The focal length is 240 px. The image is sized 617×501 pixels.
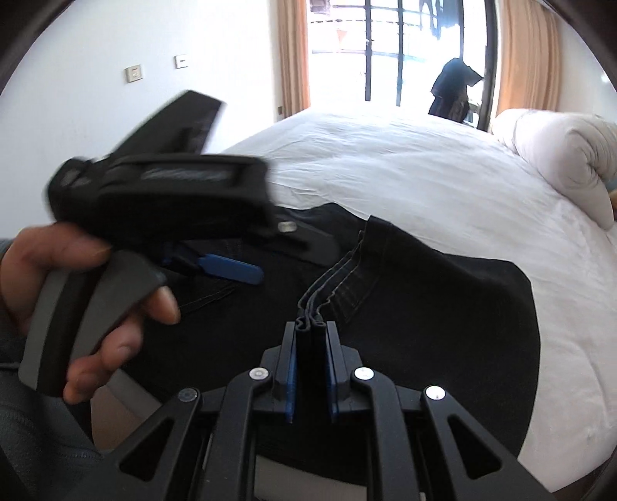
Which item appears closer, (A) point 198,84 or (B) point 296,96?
(A) point 198,84

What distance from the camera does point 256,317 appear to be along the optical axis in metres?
0.239

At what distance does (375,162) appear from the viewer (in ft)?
1.756

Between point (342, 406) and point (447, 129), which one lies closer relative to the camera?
point (342, 406)

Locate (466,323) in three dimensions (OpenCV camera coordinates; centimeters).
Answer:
(16.0, 6.0, 19.5)

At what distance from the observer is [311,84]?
1872mm

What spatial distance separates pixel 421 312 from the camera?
218 millimetres

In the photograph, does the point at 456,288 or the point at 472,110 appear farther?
the point at 472,110

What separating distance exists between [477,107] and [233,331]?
3.237 meters

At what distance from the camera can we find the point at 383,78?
189.8 centimetres

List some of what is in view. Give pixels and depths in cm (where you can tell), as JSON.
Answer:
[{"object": "rolled duvet", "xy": [559, 154]}, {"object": "white bed sheet", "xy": [386, 174], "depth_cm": 49.2}, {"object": "black pants", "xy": [424, 308], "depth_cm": 21.9}]

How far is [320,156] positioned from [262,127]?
1669 millimetres

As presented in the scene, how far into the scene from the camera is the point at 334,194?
1.364 ft

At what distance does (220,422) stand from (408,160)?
0.679 m

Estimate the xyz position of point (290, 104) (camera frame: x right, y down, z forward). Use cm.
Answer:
(-17.4, -163.7, 200.2)

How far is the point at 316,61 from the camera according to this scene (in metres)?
1.766

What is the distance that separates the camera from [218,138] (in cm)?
140.2

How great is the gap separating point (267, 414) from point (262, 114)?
2.208 m
